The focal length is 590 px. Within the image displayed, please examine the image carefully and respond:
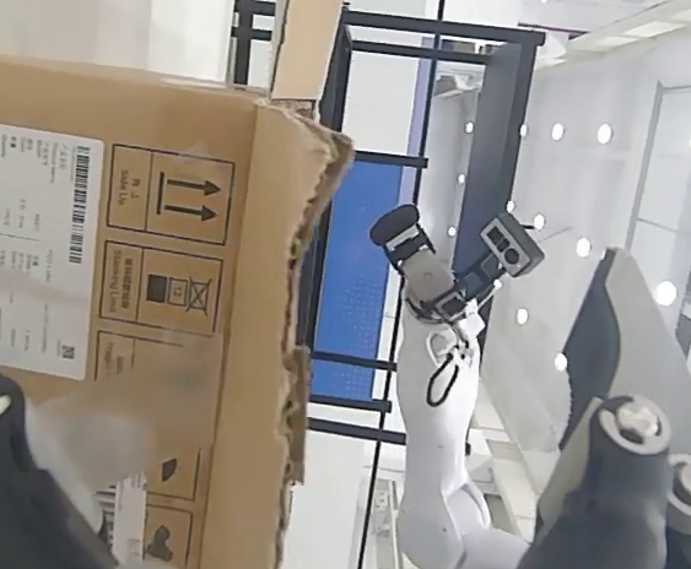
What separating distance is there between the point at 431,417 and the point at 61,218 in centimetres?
55.7

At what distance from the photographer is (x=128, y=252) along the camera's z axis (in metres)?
0.23

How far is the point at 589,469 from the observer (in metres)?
0.08

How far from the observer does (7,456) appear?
0.236ft

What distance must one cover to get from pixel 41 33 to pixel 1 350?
20.2cm

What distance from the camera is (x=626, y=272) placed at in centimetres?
11.9

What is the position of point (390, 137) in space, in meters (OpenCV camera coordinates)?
(0.248, -0.797, 3.164)

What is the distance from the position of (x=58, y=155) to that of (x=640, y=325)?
0.663ft

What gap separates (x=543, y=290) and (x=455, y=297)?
626.9 centimetres

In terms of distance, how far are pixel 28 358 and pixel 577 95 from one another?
686.0 centimetres

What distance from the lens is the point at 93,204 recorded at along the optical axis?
22.0 centimetres

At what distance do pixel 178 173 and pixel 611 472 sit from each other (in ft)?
0.59

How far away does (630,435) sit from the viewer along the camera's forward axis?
0.284ft

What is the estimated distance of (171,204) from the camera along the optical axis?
0.22 m

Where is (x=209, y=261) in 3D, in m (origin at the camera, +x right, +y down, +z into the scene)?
(-0.053, -0.009, 0.226)

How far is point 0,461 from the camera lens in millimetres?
71

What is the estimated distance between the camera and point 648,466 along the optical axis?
7.7 cm

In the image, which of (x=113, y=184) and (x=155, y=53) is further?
(x=155, y=53)

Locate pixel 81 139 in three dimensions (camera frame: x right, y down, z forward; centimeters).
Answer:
(-10.0, -5.5, 21.3)
